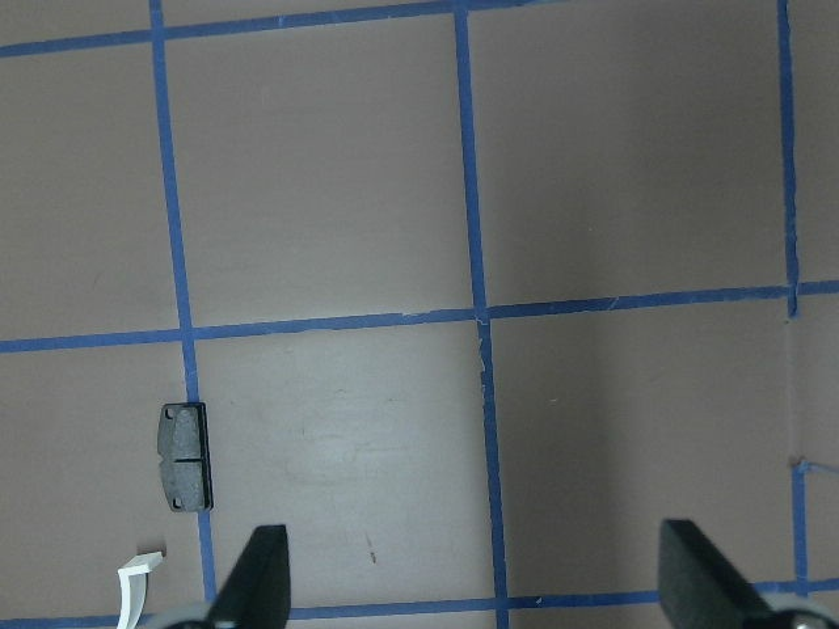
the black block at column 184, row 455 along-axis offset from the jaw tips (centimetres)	32.1
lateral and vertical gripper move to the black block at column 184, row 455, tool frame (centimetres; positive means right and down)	(-20.8, 9.2)
